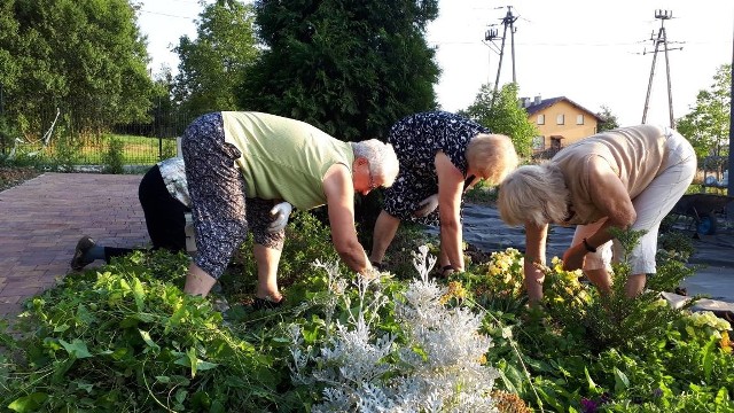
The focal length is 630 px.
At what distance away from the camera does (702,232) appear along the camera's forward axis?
832 centimetres

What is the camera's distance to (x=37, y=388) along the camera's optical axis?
175 cm

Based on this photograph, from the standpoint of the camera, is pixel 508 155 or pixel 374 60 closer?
pixel 508 155

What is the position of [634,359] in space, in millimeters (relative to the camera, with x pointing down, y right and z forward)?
(609, 1065, 2494)

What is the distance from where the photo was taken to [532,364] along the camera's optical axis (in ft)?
7.54

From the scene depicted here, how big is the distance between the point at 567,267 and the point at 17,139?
1524 cm

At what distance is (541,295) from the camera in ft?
10.2

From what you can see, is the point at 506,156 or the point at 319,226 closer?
the point at 506,156

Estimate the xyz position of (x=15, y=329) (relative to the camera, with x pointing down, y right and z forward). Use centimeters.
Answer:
(40, -114, 204)

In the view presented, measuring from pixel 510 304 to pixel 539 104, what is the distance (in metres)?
57.6

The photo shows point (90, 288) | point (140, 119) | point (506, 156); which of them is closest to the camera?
point (90, 288)

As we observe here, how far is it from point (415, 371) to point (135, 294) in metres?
1.03

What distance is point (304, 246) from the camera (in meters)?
3.95

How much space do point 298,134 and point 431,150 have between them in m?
1.17

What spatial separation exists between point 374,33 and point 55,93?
22.4 m

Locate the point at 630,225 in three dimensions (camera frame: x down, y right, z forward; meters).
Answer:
(0.08, 1.11, 2.64)

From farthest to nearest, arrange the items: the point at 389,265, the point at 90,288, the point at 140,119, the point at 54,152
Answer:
1. the point at 140,119
2. the point at 54,152
3. the point at 389,265
4. the point at 90,288

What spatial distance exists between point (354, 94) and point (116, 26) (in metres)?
26.5

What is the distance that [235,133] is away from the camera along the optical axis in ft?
9.18

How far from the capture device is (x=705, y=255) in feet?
21.9

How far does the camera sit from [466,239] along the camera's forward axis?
22.0ft

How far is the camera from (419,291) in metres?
1.75
